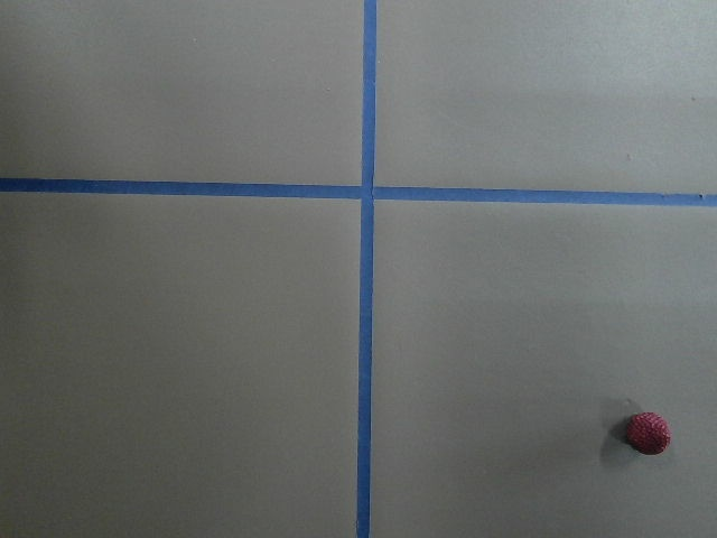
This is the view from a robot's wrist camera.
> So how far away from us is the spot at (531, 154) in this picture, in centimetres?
40.4 centimetres
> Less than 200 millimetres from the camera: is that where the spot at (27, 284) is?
nope
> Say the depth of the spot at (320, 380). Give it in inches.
15.5 inches
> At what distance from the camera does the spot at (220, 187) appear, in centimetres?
39.2 centimetres
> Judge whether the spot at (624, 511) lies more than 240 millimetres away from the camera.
yep
